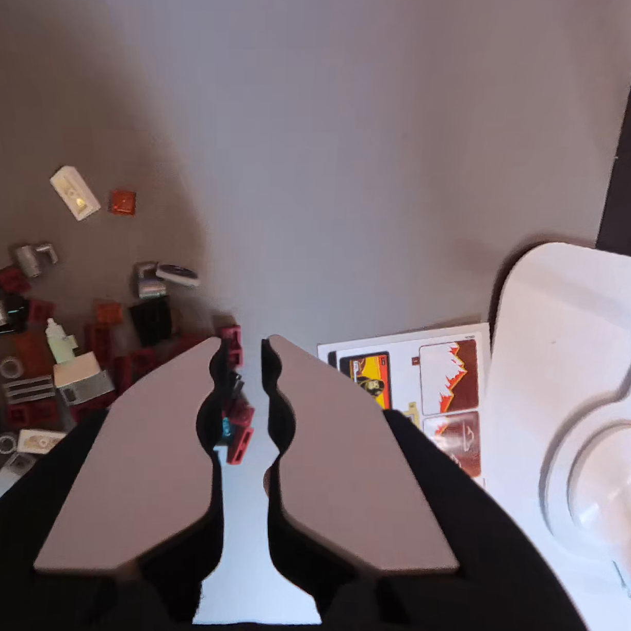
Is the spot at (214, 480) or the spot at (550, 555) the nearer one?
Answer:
the spot at (214, 480)
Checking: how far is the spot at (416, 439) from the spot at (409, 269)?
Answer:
11.7 centimeters
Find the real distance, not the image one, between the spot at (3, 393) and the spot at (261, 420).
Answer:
9.8 centimeters
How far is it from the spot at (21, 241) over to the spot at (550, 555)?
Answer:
28.5 centimeters
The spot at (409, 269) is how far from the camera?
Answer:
19.6 centimeters
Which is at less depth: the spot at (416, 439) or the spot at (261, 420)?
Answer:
the spot at (416, 439)
